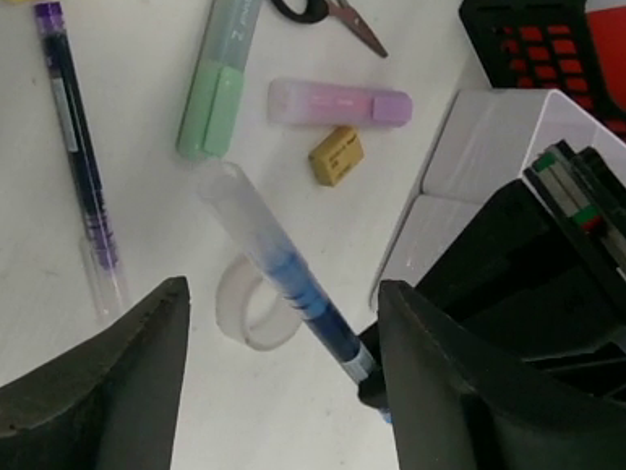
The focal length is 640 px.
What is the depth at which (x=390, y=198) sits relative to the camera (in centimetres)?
43.8

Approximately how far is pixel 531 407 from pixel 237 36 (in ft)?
0.830

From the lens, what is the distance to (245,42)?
0.298m

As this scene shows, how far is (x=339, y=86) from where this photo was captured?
0.359 metres

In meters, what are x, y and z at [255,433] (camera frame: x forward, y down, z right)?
(0.381, 0.116, -0.034)

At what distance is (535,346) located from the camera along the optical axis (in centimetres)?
18.0

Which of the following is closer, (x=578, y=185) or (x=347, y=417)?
(x=578, y=185)

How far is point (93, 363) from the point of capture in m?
0.094

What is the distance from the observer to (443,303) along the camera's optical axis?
0.660ft

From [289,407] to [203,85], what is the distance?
0.211 metres

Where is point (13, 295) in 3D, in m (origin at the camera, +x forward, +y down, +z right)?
(0.252, 0.024, -0.120)

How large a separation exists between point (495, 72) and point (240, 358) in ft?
0.989

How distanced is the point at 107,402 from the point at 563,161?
0.157 meters

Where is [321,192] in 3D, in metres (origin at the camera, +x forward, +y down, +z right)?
(0.382, -0.026, 0.005)

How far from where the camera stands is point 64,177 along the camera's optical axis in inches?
10.13

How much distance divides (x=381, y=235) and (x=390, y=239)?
1.2cm

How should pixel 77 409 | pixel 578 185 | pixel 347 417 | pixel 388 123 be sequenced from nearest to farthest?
pixel 77 409 < pixel 578 185 < pixel 388 123 < pixel 347 417

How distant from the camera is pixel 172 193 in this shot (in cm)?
30.0

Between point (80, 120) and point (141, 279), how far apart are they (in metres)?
0.082

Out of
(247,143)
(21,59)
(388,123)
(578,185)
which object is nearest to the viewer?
(578,185)

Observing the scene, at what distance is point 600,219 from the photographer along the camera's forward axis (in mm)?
181

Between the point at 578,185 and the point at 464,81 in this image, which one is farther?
the point at 464,81
